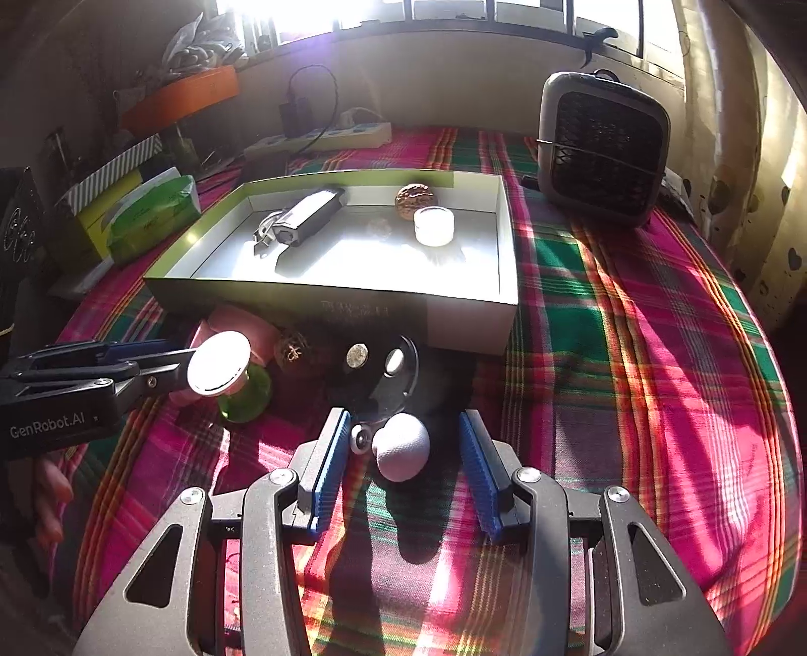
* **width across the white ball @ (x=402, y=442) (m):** 0.02
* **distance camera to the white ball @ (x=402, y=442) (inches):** 4
